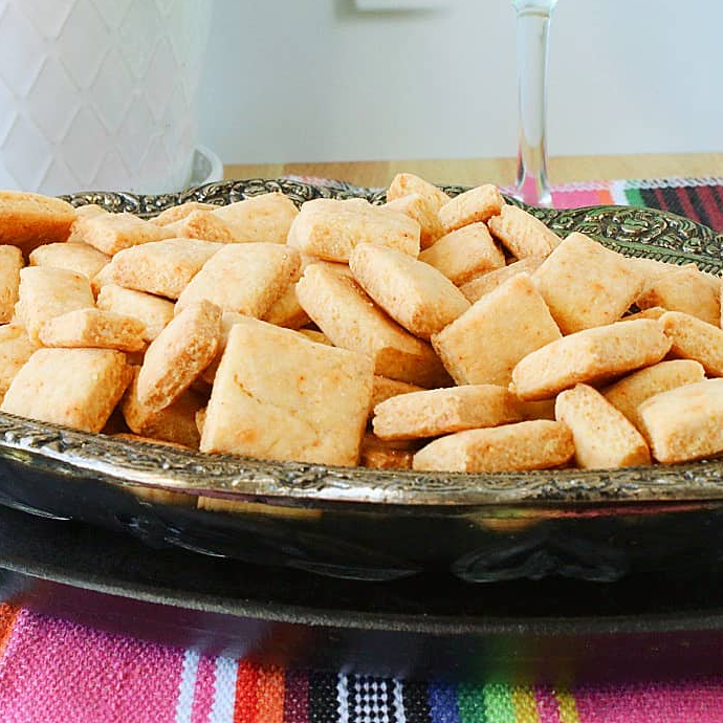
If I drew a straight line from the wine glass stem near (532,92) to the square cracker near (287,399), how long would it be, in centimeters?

They're about 30.1cm apart.

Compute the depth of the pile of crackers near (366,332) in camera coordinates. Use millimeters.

Approximately 479mm.

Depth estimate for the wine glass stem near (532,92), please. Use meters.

About 0.726m from the camera.

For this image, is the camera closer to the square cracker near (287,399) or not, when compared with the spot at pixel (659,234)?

Yes

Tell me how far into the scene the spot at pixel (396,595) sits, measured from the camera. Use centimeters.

Maybe 44.9cm.

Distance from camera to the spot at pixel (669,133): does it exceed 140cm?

No

